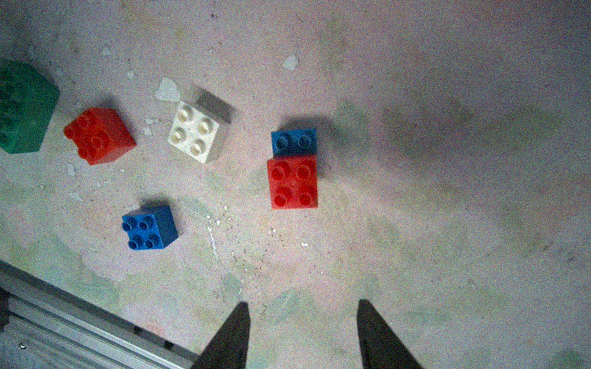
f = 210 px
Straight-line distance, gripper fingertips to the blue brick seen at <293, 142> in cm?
9.7cm
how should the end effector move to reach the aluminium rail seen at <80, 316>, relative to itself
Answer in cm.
left: 26.5cm / down: 15.4cm / forward: 9.7cm
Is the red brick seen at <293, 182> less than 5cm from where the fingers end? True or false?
false
